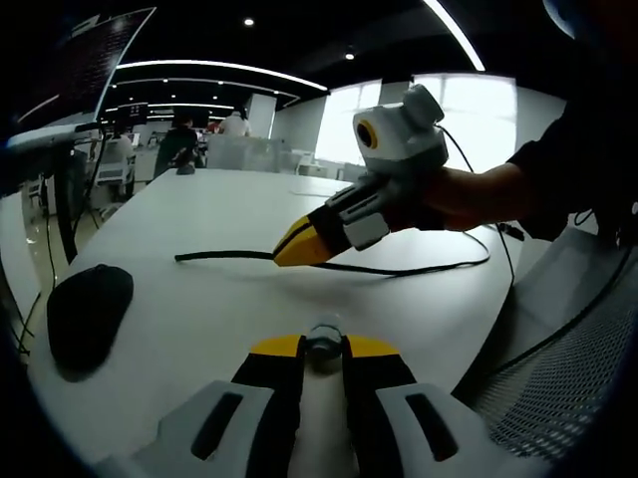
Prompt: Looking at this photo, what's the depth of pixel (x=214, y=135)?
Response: 39.7 inches

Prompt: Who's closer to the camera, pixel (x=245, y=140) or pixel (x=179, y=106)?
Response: pixel (x=245, y=140)

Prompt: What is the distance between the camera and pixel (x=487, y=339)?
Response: 6.3 inches

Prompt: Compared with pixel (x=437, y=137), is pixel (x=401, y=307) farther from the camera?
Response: yes

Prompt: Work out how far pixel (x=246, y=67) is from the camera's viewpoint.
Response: 138.4 inches

